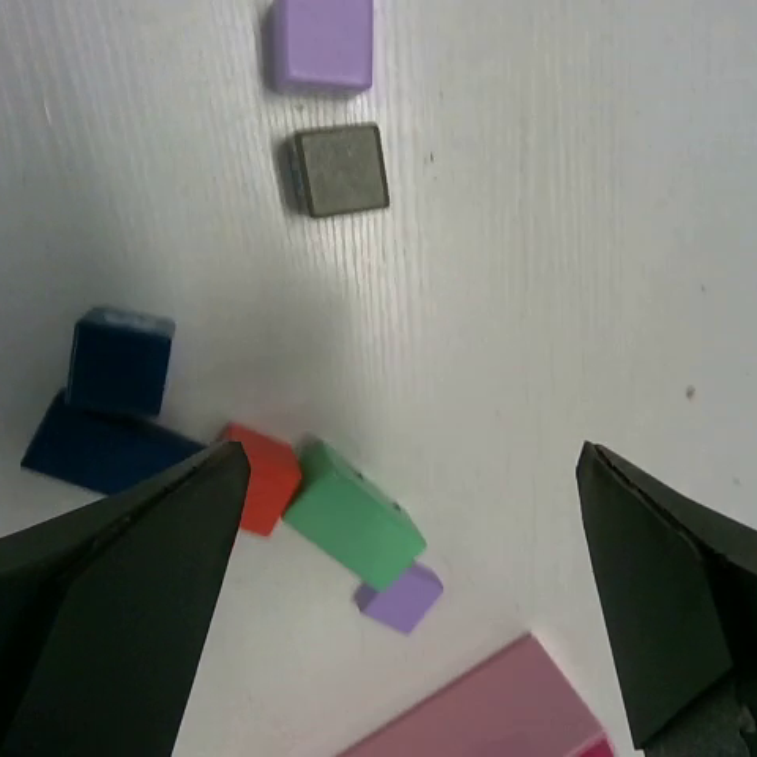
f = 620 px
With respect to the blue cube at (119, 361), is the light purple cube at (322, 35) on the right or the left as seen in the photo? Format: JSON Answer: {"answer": "right"}
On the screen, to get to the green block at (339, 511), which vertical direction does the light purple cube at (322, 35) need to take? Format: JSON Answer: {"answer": "down"}
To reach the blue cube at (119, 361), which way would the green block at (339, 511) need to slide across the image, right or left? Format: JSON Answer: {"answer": "left"}
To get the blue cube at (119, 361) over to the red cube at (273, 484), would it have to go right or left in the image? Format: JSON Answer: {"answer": "right"}
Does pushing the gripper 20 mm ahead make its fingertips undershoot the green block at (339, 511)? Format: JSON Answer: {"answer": true}
